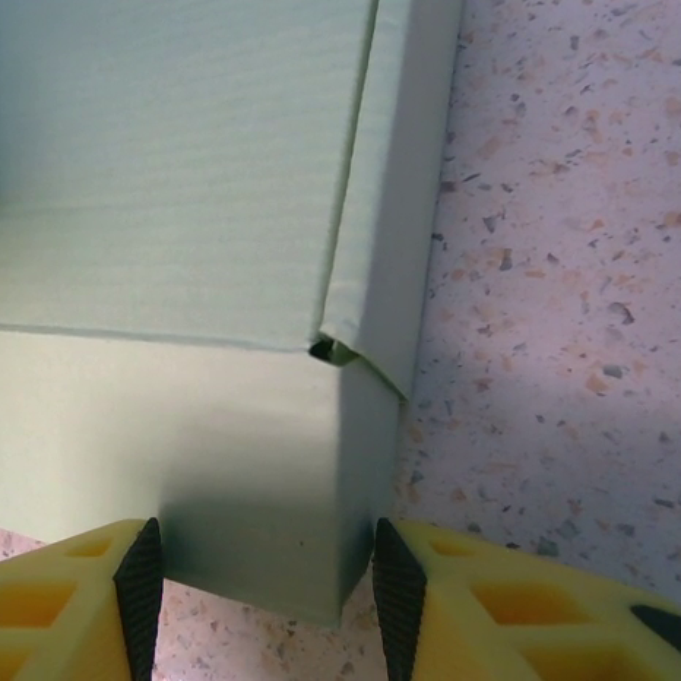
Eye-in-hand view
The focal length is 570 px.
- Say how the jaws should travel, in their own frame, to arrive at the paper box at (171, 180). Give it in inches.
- left 0.7 inches, then up 2.0 inches, then forward 1.5 inches
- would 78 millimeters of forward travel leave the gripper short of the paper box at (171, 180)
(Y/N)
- N
